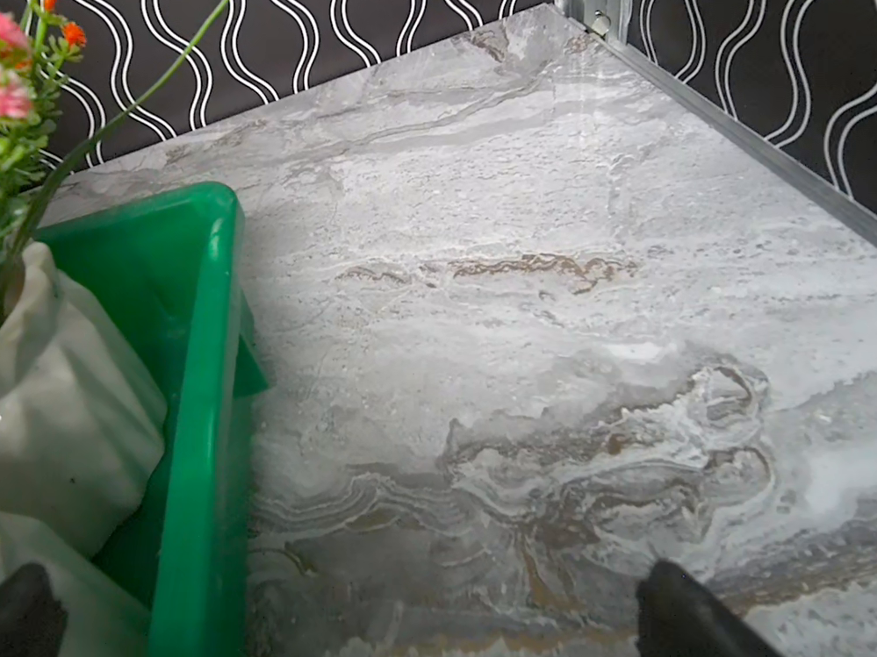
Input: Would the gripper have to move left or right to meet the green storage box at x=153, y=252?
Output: left
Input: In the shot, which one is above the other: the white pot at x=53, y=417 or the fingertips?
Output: the white pot at x=53, y=417
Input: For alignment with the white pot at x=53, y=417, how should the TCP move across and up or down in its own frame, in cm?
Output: left: 8.9, down: 2.5
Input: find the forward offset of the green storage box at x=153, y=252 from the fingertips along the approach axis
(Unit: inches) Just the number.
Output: 6.0
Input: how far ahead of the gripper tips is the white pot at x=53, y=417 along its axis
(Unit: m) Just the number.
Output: 0.072
